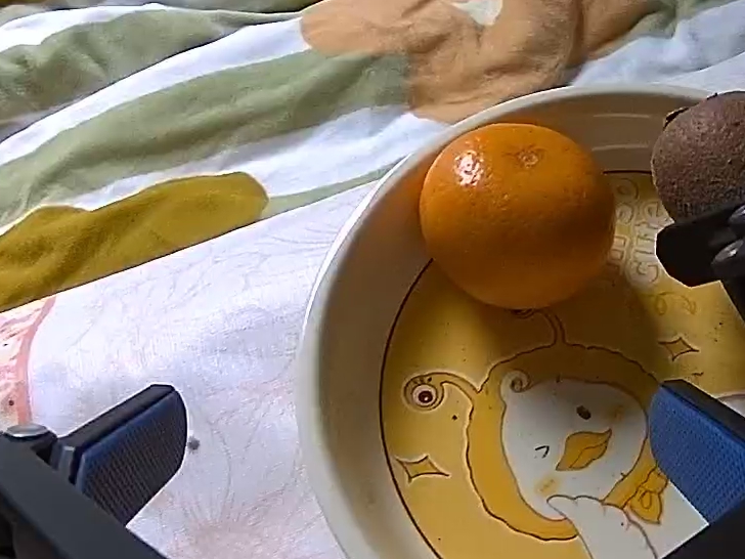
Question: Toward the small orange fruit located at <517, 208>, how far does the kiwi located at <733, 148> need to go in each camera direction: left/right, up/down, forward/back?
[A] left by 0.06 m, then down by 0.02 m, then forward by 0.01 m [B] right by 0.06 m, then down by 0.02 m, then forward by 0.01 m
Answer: A

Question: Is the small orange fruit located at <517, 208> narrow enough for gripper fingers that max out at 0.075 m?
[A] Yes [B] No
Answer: A

